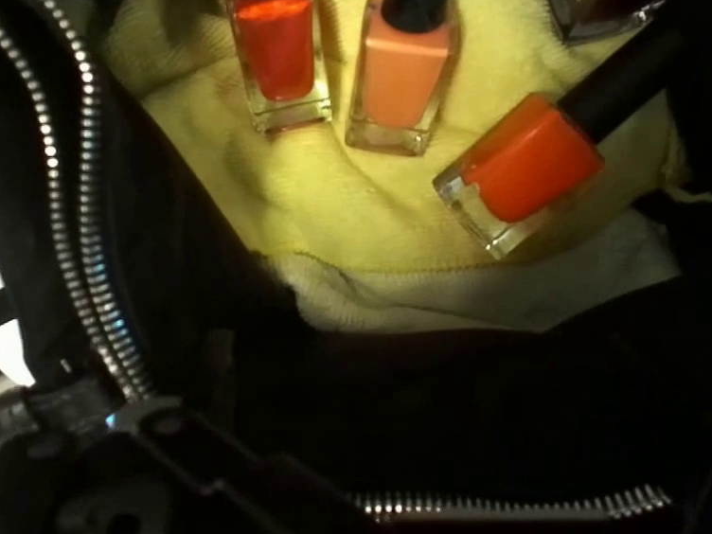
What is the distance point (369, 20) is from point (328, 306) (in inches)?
3.62

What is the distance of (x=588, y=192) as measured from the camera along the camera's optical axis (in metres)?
0.236

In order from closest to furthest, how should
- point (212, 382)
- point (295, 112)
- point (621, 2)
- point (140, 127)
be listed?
1. point (212, 382)
2. point (140, 127)
3. point (621, 2)
4. point (295, 112)

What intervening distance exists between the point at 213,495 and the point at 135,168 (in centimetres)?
8.7

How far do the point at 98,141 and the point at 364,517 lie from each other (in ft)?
0.305

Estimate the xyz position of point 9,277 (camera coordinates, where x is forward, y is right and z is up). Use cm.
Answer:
(14.3, -7.4, -0.2)

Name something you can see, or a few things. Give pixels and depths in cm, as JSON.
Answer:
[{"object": "coral bottle", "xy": [403, 76], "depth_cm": 19.9}, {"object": "orange bottle", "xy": [533, 163], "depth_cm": 20.6}, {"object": "red bottle", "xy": [279, 48], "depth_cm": 20.7}]

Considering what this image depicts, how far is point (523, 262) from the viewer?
0.240 meters

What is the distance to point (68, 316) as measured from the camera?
155 millimetres

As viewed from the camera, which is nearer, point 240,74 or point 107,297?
point 107,297

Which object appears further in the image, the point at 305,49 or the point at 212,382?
the point at 305,49

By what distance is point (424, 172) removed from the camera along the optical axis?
0.751ft

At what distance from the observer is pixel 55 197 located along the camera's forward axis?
5.31 inches

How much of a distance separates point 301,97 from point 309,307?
0.225ft

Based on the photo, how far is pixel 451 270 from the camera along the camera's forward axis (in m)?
0.241

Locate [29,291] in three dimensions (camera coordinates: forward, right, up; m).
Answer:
(0.147, -0.071, -0.005)

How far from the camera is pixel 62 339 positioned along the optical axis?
162mm

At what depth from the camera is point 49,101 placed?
5.15 inches
